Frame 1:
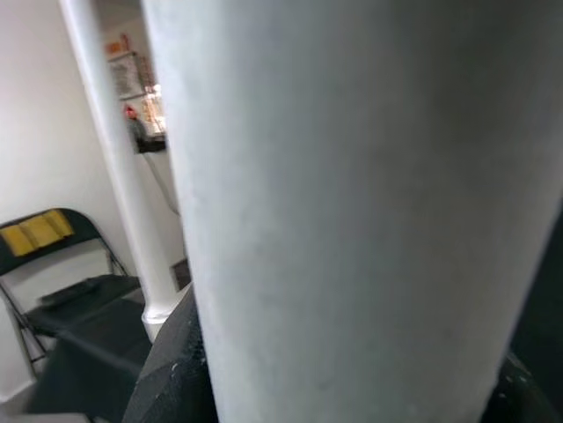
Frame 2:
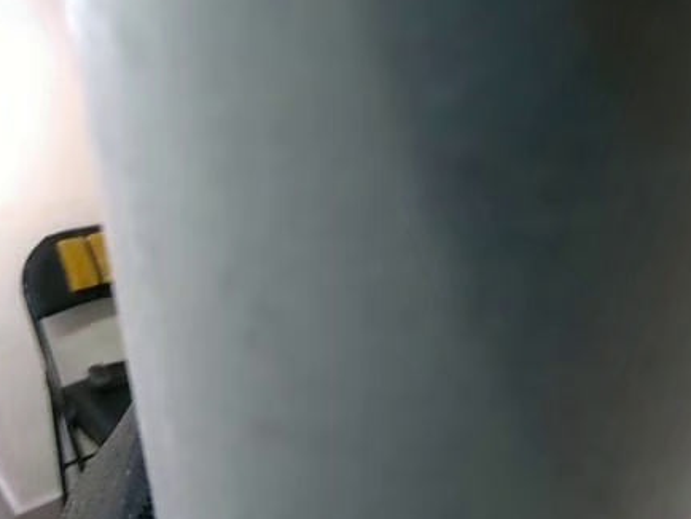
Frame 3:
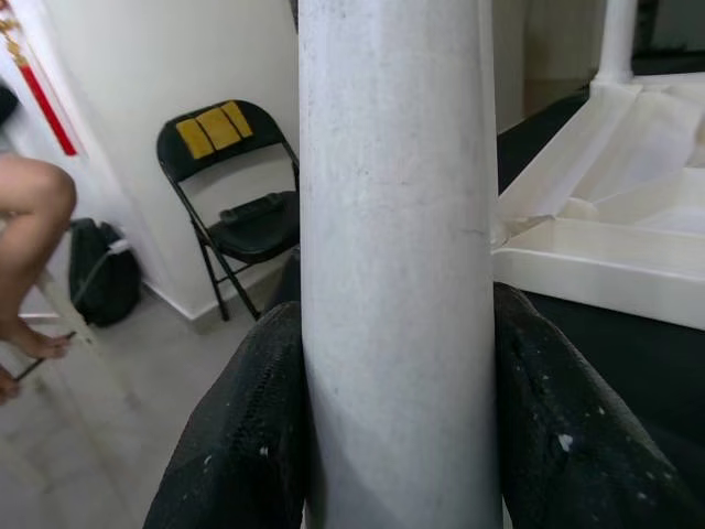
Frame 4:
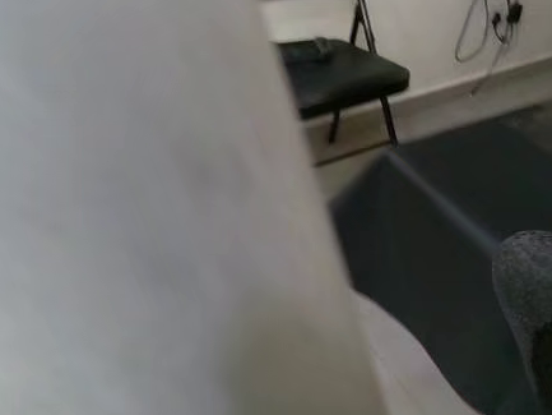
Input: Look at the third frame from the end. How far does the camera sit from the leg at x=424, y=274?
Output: ~5.6 centimetres.
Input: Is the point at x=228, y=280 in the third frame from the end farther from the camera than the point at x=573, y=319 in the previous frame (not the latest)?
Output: No.
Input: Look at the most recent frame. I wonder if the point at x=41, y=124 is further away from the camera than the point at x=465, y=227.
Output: No.
